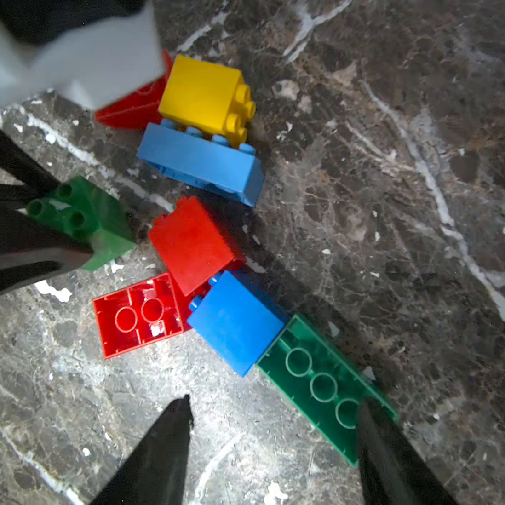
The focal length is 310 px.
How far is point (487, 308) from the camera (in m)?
0.164
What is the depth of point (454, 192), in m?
0.173
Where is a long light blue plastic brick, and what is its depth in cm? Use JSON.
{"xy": [203, 163], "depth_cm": 16.2}
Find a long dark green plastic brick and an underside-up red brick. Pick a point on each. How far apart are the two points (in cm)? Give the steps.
Long dark green plastic brick: pixel (318, 383), depth ~ 15.4 cm
Underside-up red brick: pixel (141, 318), depth ~ 17.1 cm
Gap in the image plane ~ 9.9 cm
Depth gap = 17.1 - 15.4 = 1.7 cm
Straight-line distance = sqrt(gap in the image plane**2 + depth gap**2) = sqrt(9.9**2 + 1.7**2) = 10.0 cm
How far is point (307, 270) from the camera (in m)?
0.180
